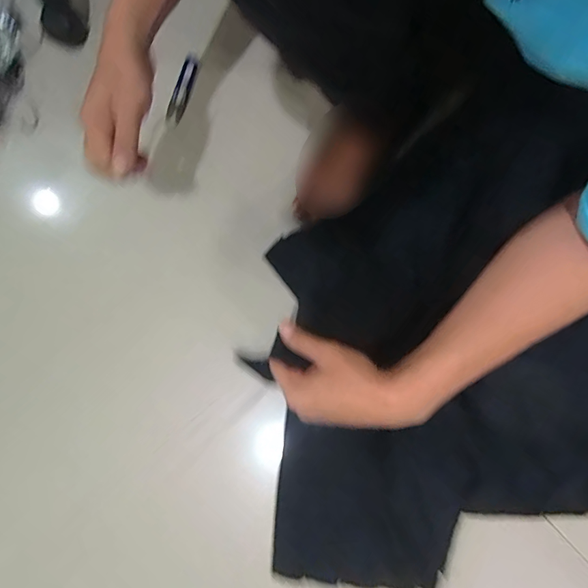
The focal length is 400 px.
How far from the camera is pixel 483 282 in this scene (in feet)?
1.239

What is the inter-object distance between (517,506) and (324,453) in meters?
0.247

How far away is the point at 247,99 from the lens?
24.37 inches

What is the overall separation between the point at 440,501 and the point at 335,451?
0.144m

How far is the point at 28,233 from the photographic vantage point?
0.862 metres

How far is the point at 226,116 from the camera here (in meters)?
0.627

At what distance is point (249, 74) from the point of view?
2.070ft

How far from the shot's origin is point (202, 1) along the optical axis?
62.3 cm

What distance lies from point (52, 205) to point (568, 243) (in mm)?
920

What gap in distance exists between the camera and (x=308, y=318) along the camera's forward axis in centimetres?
56.1

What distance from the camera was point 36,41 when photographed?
66.5 centimetres

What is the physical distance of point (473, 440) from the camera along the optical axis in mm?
518

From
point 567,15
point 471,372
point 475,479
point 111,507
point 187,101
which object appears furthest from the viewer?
point 187,101

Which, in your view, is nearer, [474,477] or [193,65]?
[474,477]

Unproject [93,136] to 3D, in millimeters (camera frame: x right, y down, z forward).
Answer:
(-209, -164, 412)

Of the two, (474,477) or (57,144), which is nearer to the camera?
(474,477)

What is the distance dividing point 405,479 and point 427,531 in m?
0.063

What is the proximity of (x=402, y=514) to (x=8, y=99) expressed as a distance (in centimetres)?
84.9

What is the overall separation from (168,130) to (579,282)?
23.31 inches

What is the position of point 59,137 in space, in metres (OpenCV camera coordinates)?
(-0.422, -0.281, 0.709)

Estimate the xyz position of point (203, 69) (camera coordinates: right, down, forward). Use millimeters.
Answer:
(-148, -367, 647)

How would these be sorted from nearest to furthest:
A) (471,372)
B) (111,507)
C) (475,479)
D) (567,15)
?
(567,15) < (471,372) < (475,479) < (111,507)

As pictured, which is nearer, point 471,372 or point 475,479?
point 471,372
